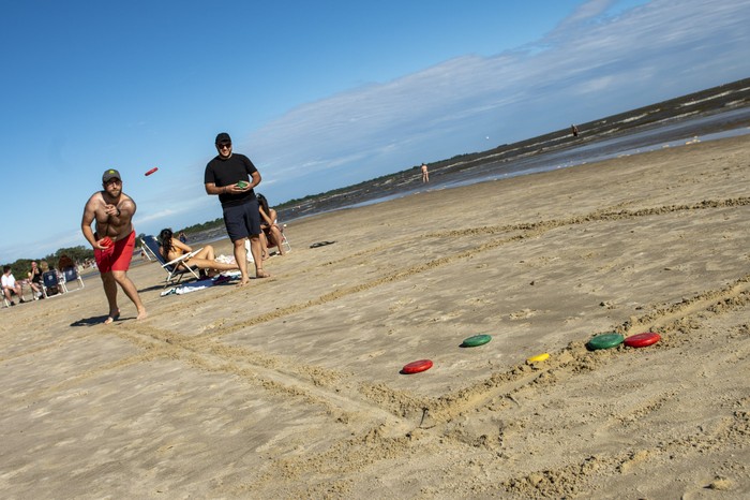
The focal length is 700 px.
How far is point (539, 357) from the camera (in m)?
3.971
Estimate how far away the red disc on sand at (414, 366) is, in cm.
426.6
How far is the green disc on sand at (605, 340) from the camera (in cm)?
393.6
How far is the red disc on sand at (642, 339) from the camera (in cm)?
383.8
